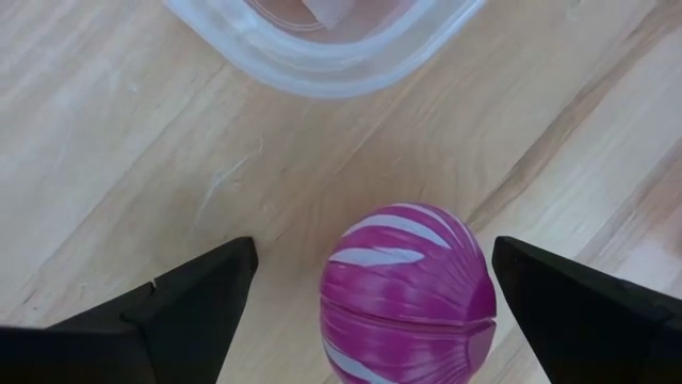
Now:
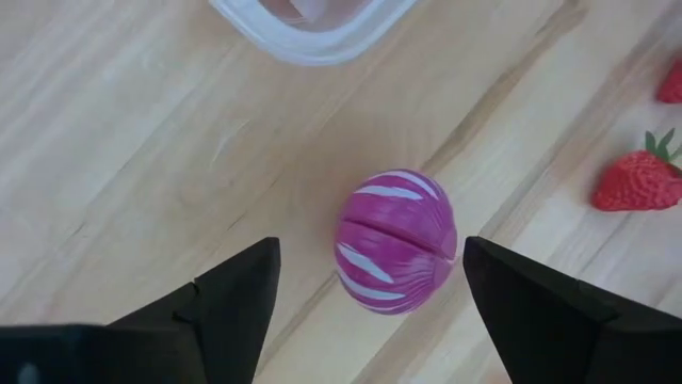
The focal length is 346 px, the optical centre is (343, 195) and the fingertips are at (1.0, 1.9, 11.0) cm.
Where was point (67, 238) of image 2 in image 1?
[13, 310]
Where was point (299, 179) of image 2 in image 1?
[313, 233]
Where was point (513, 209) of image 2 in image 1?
[589, 262]
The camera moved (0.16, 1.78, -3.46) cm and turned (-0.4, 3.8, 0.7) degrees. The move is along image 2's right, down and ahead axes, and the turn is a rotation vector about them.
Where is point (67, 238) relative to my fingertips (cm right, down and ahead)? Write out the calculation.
In image 1: (13, 310)
Lens distortion: small
Corrected for the turn = (13, 310) rotated by (0.4, -3.8, -0.7) degrees = (-31, 320)
Disparity in x = -31 − 67 = -98 px
Pixels from centre = -31 − 343 = -374 px
Depth = (focal length × move right − pixels from centre × move ahead) / disparity = (346 × 0.16 − (-374) × (-3.46)) / (-98) = (55.36 − 1294.04) / (-98) = -1238.68 / (-98) = 12.6 cm
Right of the camera ≈ -10.2 cm
Down from the camera ≈ 1.6 cm
Offset = (right, down, depth) − fingertips = (-10.2, 1.6, 12.6) − (1.0, 1.9, 11.0) = (-11.2, -0.3, 1.6) cm
Is that point where the fingertips would close? no
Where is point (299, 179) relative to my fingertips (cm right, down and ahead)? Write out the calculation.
In image 1: (313, 233)
Lens distortion: small
Corrected for the turn = (313, 233) rotated by (0.4, -3.8, -0.7) degrees = (290, 231)
Disparity in y = 231 − 179 = 52 px
Pixels from centre = 231 − 195 = 36 px
Depth = (focal length × move down − pixels from centre × move ahead) / disparity = (346 × 1.78 − 36 × (-3.46)) / 52 = (615.88 − (-124.56)) / 52 = 740.44 / 52 = 14.2 cm
Right of the camera = (x − centre x) × depth / focal length = (299 − 343) × 14.2 / 346 = -1.8 cm
Down from the camera = (y − centre y) × depth / focal length = (179 − 195) × 14.2 / 346 = -0.7 cm
Offset = (right, down, depth) − fingertips = (-1.8, -0.7, 14.2) − (1.0, 1.9, 11.0) = (-2.8, -2.6, 3.2) cm
Is that point where the fingertips would close? no
